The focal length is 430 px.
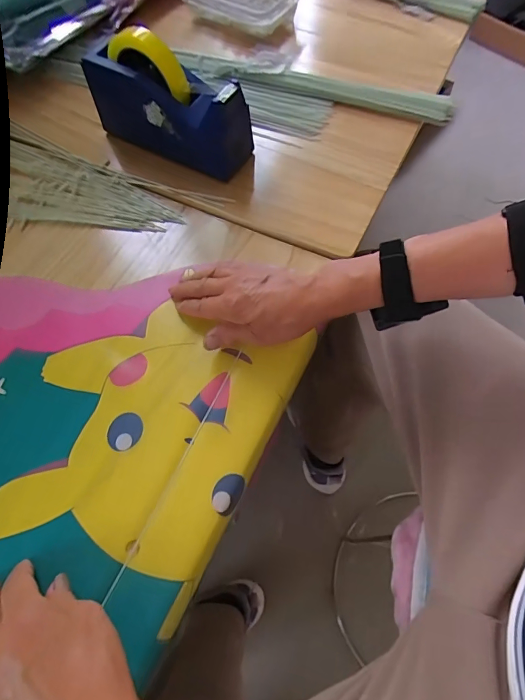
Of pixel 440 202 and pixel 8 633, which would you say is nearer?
pixel 8 633

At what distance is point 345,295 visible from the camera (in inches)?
14.28

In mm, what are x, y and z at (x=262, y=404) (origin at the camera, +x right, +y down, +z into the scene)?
(0, 53, 420)

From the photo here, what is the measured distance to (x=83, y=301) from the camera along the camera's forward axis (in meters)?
0.476

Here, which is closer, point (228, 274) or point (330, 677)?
point (228, 274)

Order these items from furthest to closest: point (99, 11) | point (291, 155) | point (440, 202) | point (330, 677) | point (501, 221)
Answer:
1. point (440, 202)
2. point (330, 677)
3. point (99, 11)
4. point (291, 155)
5. point (501, 221)

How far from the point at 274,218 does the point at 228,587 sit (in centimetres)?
61.7

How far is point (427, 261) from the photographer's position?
332 mm

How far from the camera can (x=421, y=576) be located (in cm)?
41.5

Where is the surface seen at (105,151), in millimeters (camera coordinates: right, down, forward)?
(-212, -267, 578)

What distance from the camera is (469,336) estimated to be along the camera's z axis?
0.433 meters

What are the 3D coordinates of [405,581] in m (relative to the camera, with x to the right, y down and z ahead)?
(0.143, 0.232, 0.430)

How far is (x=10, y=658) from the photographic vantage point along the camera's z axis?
0.888ft

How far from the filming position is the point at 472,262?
32.0 centimetres

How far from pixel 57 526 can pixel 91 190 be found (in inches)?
15.63

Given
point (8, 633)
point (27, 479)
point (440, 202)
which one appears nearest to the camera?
point (8, 633)

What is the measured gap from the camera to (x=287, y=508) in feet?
2.761

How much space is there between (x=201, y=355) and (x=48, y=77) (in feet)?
1.738

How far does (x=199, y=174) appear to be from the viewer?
0.548 metres

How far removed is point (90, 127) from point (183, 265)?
27.0 cm

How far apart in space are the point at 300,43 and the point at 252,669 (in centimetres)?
104.8

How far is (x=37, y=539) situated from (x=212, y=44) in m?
0.761

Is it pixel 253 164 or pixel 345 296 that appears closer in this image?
pixel 345 296
